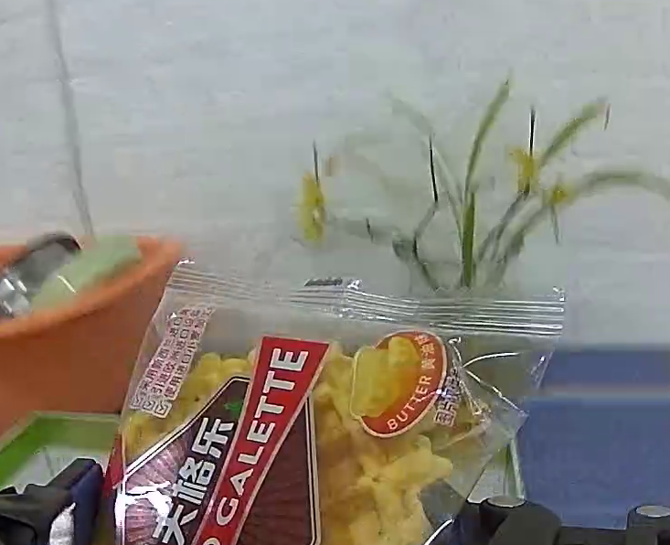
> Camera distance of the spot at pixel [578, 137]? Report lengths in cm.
roughly 53.5 centimetres
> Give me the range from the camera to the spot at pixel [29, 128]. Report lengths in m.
roughly 0.643 metres
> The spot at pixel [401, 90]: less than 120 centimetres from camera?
yes
